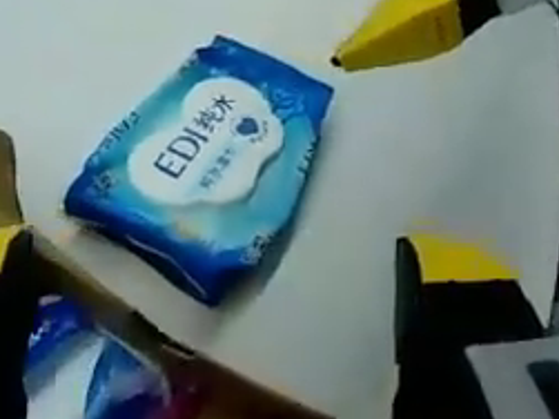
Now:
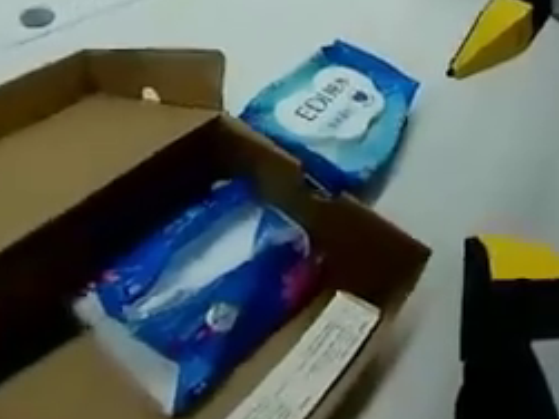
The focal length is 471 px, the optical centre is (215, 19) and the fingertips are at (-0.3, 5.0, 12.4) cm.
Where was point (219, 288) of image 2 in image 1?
out of view
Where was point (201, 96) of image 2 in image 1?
out of view
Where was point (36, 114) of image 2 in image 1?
out of view
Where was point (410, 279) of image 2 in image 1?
out of view
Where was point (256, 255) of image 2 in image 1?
out of view
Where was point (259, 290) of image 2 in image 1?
out of view
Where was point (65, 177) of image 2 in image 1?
out of view
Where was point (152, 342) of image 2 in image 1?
out of view
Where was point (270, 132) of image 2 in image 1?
[116, 213]
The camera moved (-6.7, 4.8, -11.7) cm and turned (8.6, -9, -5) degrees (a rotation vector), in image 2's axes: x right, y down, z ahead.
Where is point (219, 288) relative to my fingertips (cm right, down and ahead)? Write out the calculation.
Match in image 1: out of view, so can't triangulate
Depth by eye ≈ 21.2 cm
Right of the camera ≈ 0.2 cm
Down from the camera ≈ 13.7 cm
From the fingertips = (right, down, depth) - fingertips = (0.2, 13.7, 21.2) - (-0.3, 5.0, 12.4) = (0.5, 8.7, 8.8) cm
If I closed now, would that point be between the fingertips? no
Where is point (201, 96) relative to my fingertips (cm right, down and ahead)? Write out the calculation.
Match in image 1: out of view, so can't triangulate
Depth by eye ≈ 30.1 cm
Right of the camera = (x - centre x) · depth / focal length = (201 - 215) · 30.1 / 471 = -0.9 cm
Down from the camera = (y - centre y) · depth / focal length = (96 - 19) · 30.1 / 471 = 4.9 cm
From the fingertips = (right, down, depth) - fingertips = (-0.9, 4.9, 30.1) - (-0.3, 5.0, 12.4) = (-0.6, -0.1, 17.7) cm
If I closed now, would that point be between the fingertips? no
